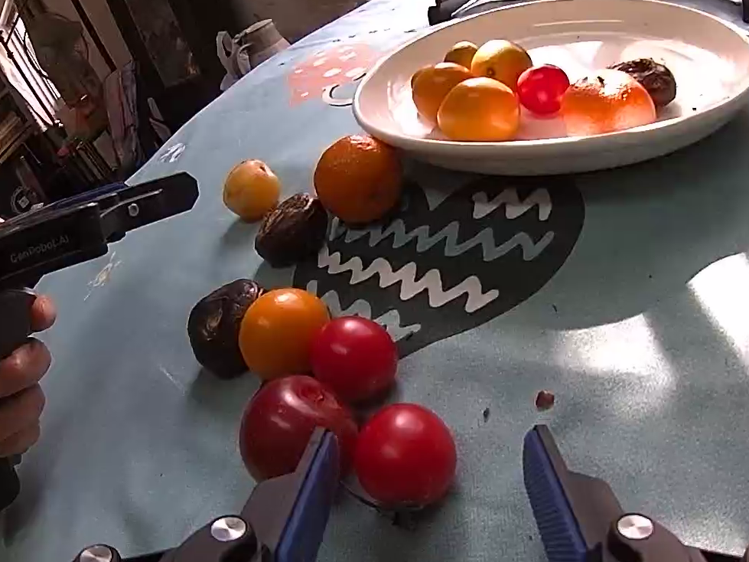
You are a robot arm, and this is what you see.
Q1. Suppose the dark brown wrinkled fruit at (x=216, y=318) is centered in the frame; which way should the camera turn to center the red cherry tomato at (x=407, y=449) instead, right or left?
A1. right

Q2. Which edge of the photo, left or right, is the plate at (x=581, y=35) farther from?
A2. left

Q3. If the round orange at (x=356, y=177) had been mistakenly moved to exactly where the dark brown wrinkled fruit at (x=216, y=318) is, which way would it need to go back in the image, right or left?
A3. right

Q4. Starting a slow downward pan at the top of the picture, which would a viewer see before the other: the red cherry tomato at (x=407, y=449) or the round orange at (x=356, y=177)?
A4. the round orange

